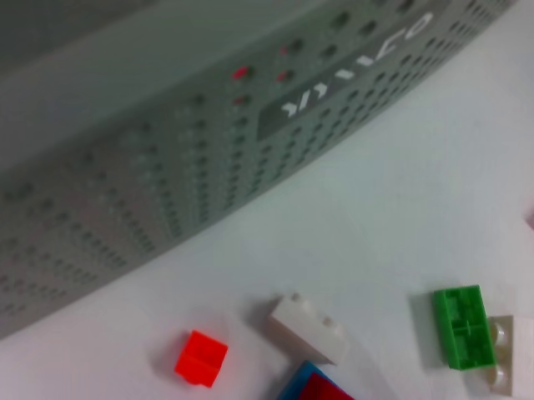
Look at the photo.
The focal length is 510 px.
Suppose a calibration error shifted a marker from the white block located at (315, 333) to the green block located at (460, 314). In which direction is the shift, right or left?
Right.
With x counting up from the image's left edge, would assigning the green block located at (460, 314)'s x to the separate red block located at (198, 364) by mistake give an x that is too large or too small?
Too large.
